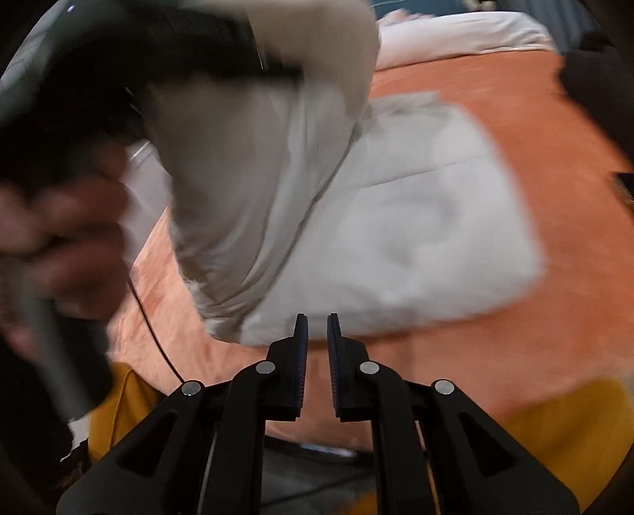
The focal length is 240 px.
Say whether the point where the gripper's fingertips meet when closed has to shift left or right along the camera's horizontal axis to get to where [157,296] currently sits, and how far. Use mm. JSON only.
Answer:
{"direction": "left", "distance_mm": 307}

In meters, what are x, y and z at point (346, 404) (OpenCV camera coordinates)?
(0.008, 0.043, 0.061)

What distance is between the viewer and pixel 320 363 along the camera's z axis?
19.1 centimetres

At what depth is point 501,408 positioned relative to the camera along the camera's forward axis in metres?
0.104

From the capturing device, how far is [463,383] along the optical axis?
129 millimetres

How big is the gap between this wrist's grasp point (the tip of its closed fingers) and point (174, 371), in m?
0.254

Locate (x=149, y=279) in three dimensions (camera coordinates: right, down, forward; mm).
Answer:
(-386, 49, 465)

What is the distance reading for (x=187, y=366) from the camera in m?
0.254

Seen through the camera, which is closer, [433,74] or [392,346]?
[392,346]

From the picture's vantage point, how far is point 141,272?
1.705 ft

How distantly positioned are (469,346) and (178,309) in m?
0.376

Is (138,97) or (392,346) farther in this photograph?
(392,346)

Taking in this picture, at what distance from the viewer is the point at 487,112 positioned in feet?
0.932

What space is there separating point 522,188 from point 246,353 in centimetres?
33.8

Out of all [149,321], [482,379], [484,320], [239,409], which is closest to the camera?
[239,409]

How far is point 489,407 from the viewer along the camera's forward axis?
10.9 cm

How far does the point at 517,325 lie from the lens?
5.09 inches

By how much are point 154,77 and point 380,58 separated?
0.939 m

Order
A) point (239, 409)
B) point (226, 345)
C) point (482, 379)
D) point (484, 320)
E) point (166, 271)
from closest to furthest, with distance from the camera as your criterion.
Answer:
1. point (239, 409)
2. point (482, 379)
3. point (484, 320)
4. point (226, 345)
5. point (166, 271)

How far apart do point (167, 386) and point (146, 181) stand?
148.4cm

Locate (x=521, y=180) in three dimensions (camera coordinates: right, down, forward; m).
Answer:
(0.224, -0.085, 0.188)

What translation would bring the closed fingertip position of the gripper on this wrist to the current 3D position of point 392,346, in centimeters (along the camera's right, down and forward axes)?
(5.6, 3.1, 4.3)

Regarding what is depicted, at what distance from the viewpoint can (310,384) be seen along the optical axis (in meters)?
0.183

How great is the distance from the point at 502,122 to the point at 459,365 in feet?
1.185

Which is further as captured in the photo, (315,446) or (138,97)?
(315,446)

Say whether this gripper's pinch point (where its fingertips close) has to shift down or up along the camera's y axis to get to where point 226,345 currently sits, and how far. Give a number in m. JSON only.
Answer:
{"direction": "down", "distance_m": 0.061}

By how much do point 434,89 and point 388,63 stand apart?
16.54 inches
